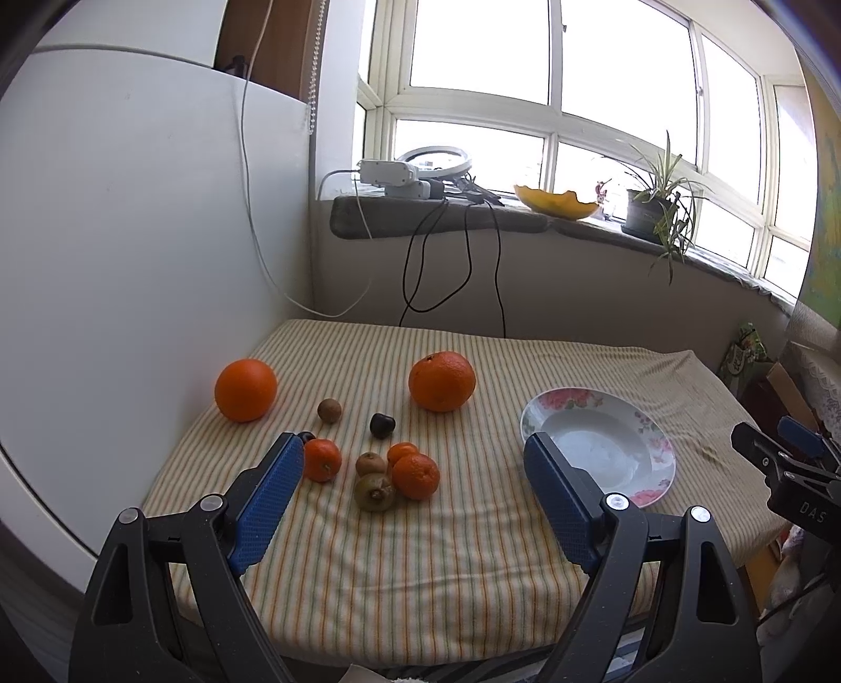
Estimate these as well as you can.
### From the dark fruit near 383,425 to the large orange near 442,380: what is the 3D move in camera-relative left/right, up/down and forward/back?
right by 5.8 centimeters, up by 4.2 centimeters, forward by 2.1 centimeters

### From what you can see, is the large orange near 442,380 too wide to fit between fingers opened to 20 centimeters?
no

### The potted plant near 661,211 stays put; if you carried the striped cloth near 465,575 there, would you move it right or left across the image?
right

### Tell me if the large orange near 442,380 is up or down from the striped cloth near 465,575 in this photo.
up

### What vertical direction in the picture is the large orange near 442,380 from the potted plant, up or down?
down

